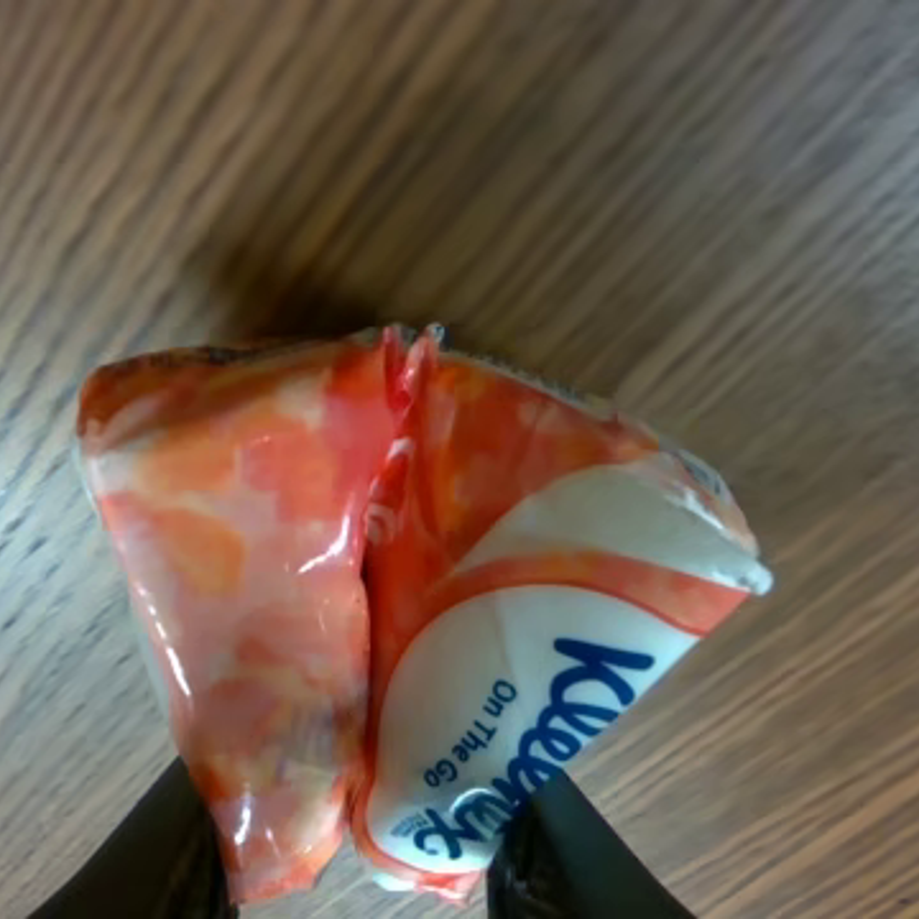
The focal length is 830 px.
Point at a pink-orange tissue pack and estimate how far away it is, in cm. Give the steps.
Pixel: (432, 552)
Edge pixels: (157, 674), (723, 482)
Size in pixels = √((723 − 157)² + (674 − 482)²) = 598 px
True size ≈ 5.4 cm
Distance = focal length × true size ÷ size in pixels = 830 × 5.4 ÷ 598 = 7.5 cm
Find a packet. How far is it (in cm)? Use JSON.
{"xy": [562, 552], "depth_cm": 6.9}
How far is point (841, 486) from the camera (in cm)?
10.6
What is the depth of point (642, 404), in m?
0.101
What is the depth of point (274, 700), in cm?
7.5
